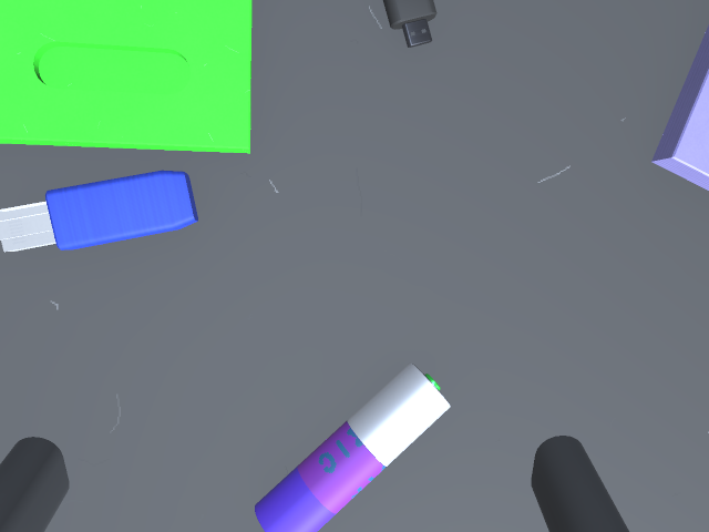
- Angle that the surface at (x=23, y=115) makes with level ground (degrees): 0
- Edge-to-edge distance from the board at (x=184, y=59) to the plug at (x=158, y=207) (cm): 0.8
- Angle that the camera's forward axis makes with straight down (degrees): 9
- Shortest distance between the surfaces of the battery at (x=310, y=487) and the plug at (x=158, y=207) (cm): 7.6
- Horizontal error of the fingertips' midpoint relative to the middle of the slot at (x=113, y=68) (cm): 11.2
